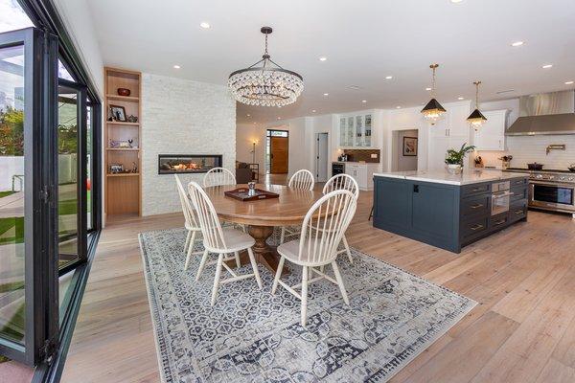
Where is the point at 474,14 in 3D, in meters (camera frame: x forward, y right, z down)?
(2.78, 1.80, -1.69)

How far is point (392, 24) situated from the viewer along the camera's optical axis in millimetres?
2994

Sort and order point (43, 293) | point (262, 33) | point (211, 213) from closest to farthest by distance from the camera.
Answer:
point (43, 293), point (211, 213), point (262, 33)

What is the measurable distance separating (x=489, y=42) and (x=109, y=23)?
4271mm

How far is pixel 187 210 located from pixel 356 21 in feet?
8.32

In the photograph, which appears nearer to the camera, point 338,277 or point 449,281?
point 338,277

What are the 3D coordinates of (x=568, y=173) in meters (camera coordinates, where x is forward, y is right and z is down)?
(5.52, 5.36, -0.34)

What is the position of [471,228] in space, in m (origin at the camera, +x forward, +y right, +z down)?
(3.68, 2.34, 0.47)

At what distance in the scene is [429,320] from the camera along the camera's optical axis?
206 centimetres

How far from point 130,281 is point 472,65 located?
205 inches

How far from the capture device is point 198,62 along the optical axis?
4.31 meters

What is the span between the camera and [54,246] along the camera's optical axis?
166 cm

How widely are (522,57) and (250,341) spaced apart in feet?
15.9

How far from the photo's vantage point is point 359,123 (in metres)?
9.05

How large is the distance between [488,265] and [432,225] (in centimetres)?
76

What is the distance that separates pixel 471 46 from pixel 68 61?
4219 mm

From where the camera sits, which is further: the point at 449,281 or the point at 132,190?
the point at 132,190

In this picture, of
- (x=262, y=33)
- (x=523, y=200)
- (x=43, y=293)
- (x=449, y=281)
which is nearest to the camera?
(x=43, y=293)

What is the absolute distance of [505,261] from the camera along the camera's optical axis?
3.20 m

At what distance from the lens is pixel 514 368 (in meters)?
1.62

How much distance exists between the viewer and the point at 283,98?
11.6 ft

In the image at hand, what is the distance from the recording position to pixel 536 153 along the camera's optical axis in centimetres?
641

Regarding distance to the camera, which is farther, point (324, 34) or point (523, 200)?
point (523, 200)
